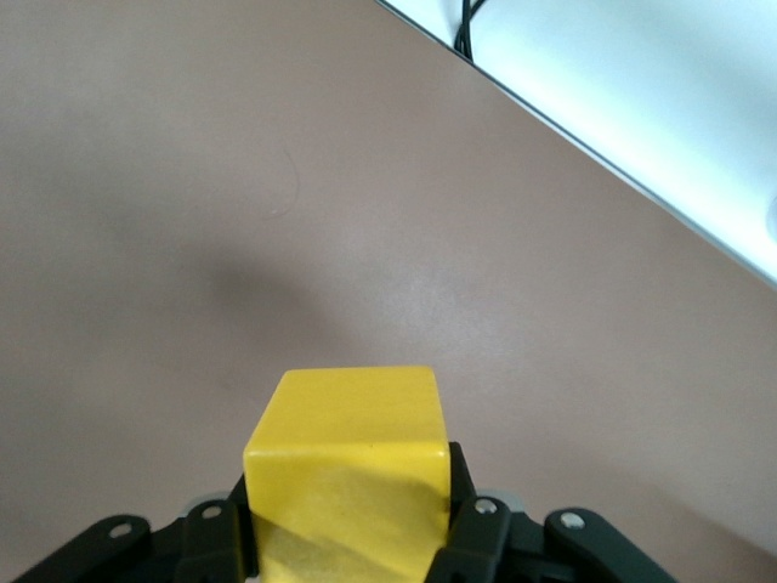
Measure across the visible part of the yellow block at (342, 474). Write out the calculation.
Real span: about 5.0 cm
Edges: (245, 474), (448, 474)
Span in pixels = 448 - 245 = 203 px
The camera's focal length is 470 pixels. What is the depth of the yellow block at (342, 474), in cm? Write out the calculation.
Depth = focal length * real span / span in pixels = 470 * 5.0 / 203 = 11.6 cm
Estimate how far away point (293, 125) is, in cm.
36.2
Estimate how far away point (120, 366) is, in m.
0.35
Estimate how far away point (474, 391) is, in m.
0.38
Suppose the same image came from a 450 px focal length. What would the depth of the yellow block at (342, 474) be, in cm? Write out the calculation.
Depth = focal length * real span / span in pixels = 450 * 5.0 / 203 = 11.1 cm
